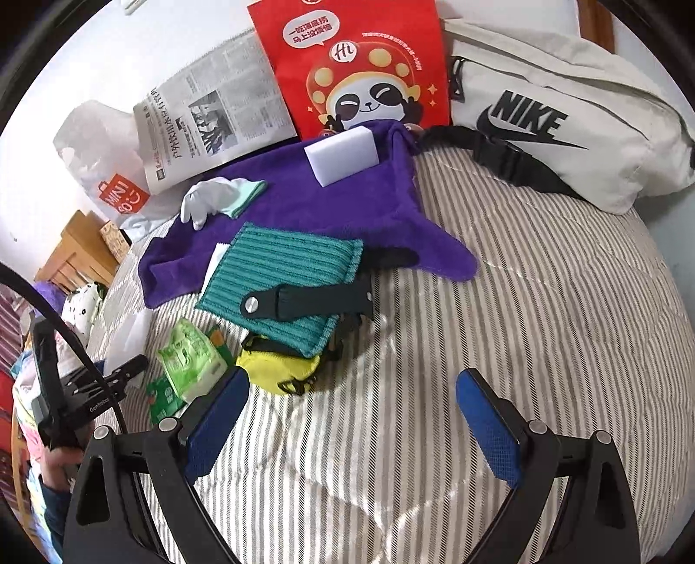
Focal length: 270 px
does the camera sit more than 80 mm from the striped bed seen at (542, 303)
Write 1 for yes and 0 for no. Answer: 1
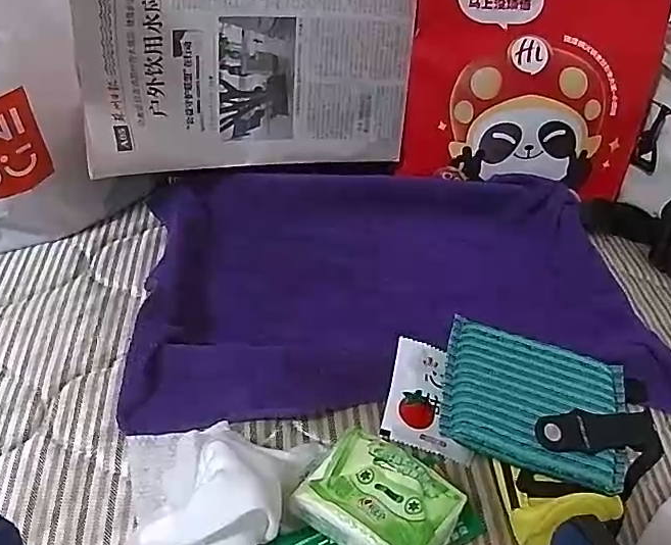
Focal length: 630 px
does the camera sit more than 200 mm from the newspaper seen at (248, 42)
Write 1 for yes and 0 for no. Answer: 1
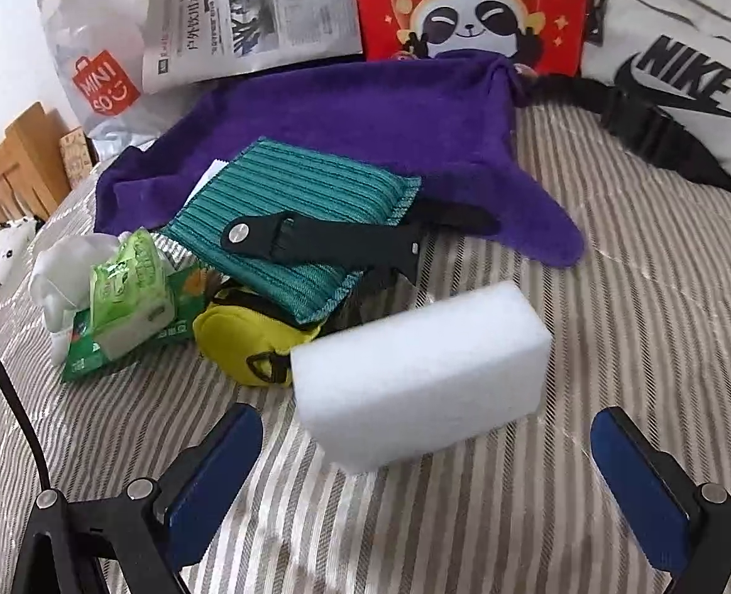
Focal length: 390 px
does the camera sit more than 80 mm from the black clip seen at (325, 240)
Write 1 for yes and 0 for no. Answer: 1
